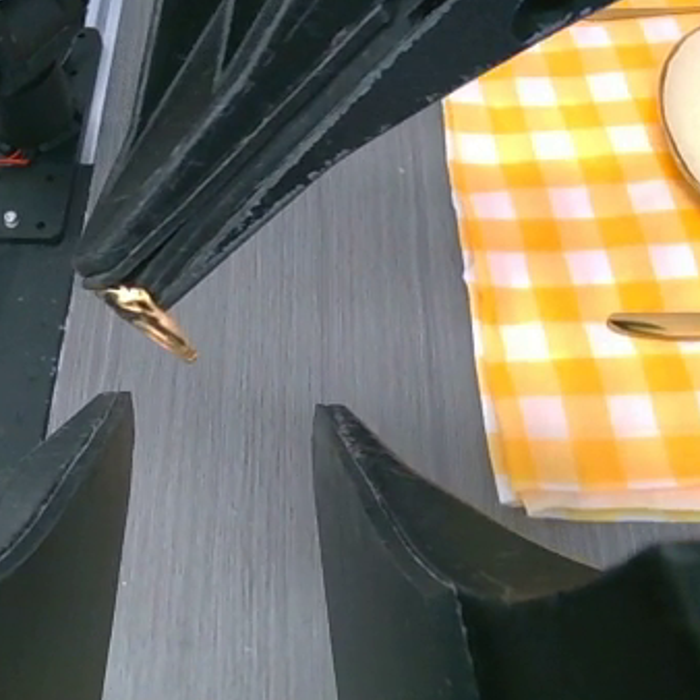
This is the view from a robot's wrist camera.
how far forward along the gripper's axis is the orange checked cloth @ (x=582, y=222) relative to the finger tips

Approximately 305 millimeters

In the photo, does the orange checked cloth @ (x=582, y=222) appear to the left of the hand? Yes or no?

No

